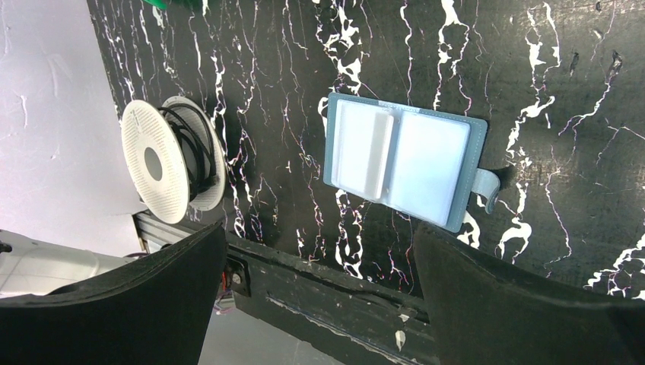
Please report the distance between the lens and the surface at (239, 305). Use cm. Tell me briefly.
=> The surface at (239, 305) has a depth from the camera of 60.8 centimetres.
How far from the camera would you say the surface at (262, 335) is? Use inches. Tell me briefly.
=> The distance between the lens and the surface at (262, 335) is 23.3 inches.
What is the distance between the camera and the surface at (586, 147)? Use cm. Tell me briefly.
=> The surface at (586, 147) has a depth from the camera of 23.1 centimetres.
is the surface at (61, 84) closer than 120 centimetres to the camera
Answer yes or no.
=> Yes
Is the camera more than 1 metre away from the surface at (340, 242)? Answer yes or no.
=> No
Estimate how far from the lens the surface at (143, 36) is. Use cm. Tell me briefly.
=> The estimated depth of the surface at (143, 36) from the camera is 55.1 centimetres.
